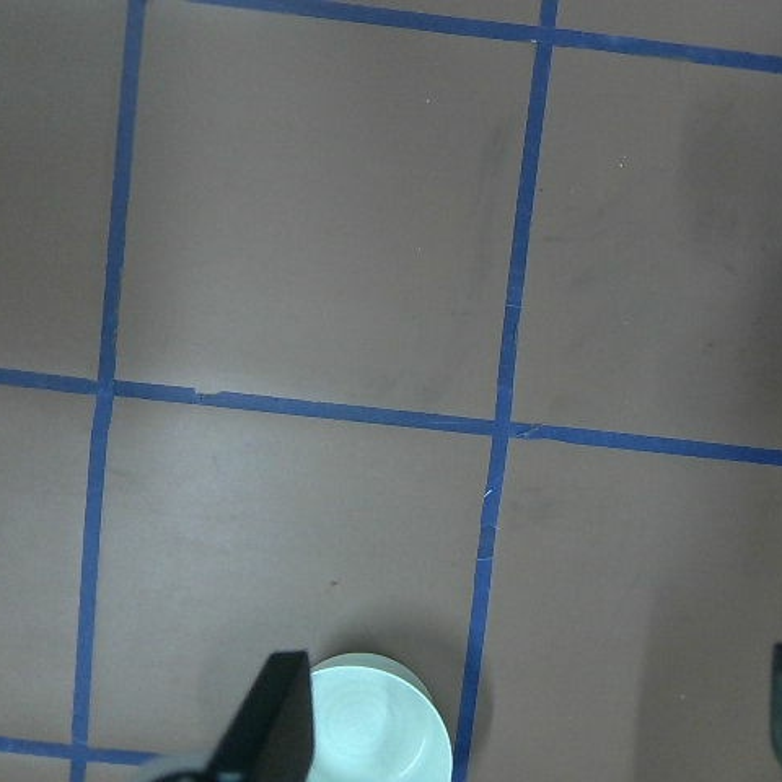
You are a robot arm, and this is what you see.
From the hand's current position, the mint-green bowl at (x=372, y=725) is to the left.
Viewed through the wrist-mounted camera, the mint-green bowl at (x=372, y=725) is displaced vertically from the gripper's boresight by 19 cm down.
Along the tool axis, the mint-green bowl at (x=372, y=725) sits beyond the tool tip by 31 cm.
